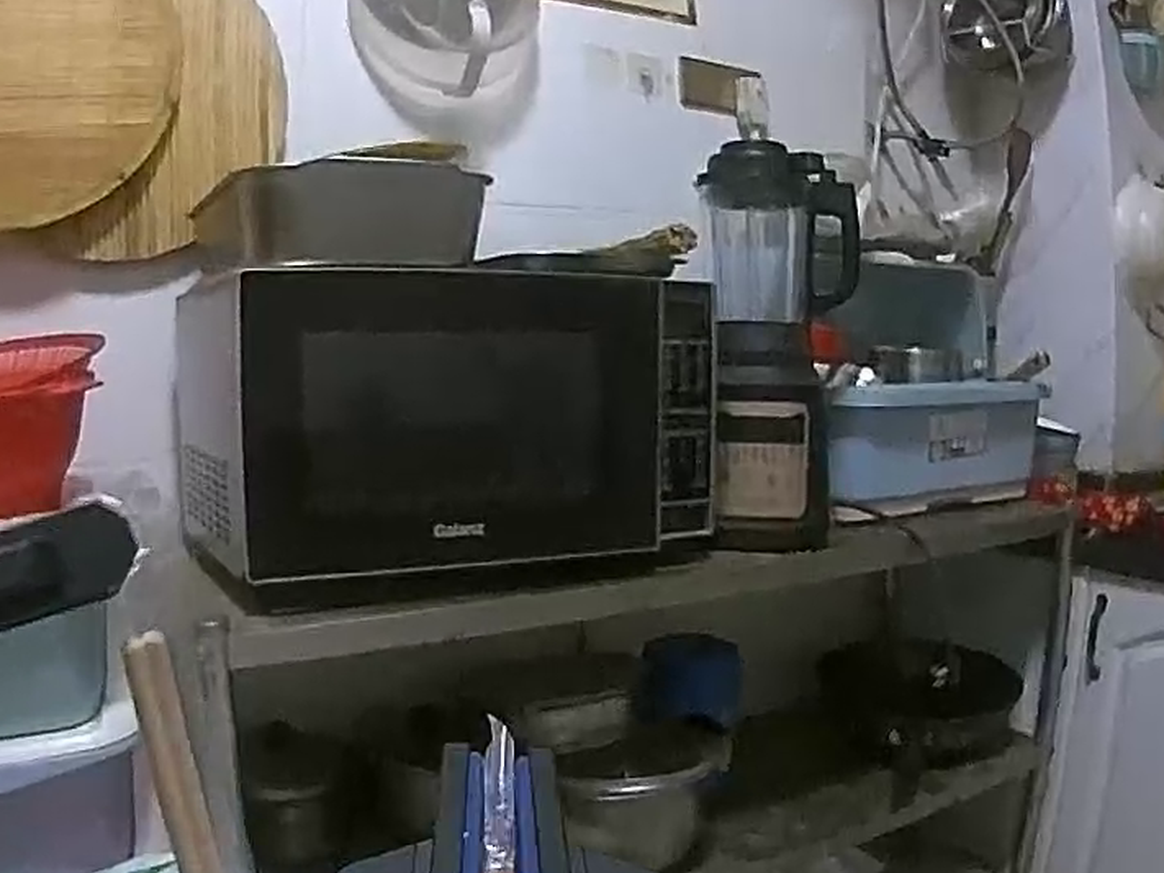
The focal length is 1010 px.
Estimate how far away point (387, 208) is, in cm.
81.0
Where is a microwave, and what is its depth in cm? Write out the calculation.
Pixel: (372, 428)
Endpoints: (445, 269), (445, 574)
Size in pixels = 574 - 269 = 305 px
Actual size ≈ 25.9 cm
Distance = focal length × actual size / size in pixels = 1010 × 25.9 / 305 = 85.8 cm
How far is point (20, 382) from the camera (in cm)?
74.9
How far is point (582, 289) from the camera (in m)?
0.87
